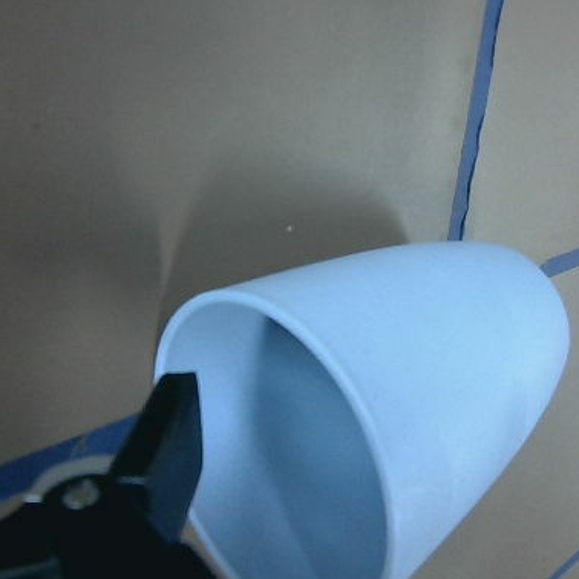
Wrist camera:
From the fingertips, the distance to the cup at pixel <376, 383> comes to 0.8 in.
